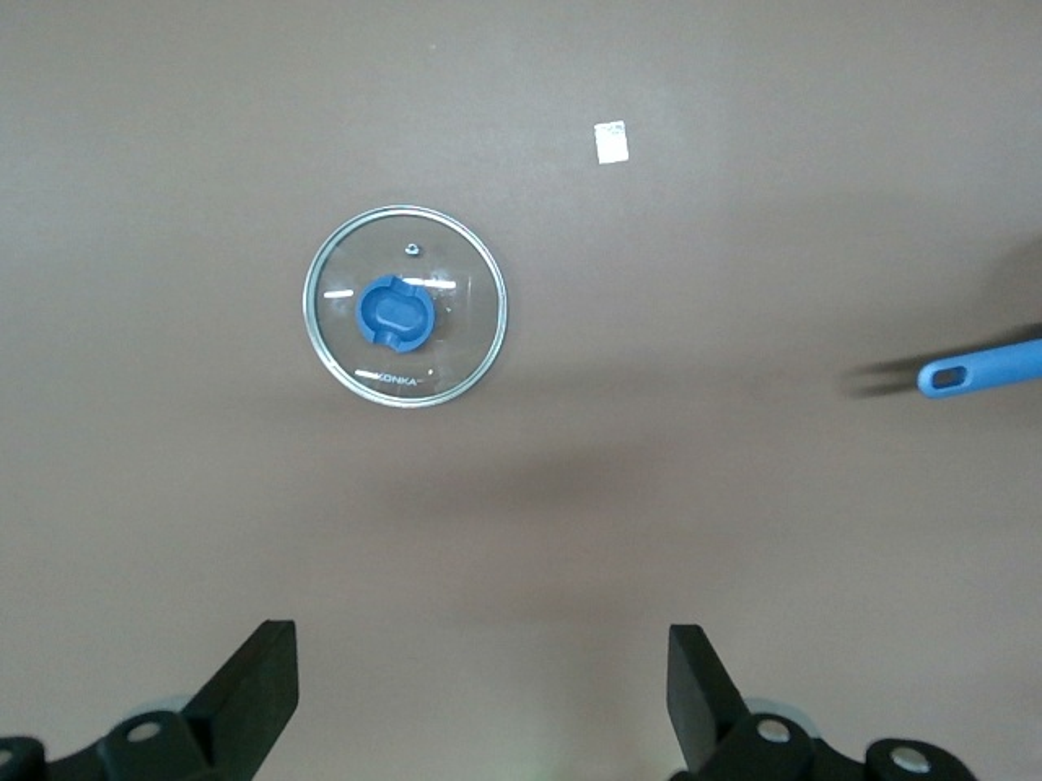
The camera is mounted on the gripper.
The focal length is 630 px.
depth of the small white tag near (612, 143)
That's 51.2 centimetres.
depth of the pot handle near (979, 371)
That's 46.6 centimetres.
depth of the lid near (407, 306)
That's 49.7 centimetres.
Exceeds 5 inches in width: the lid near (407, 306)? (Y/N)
Y
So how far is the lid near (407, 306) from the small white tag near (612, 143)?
My estimate is 21.3 centimetres.
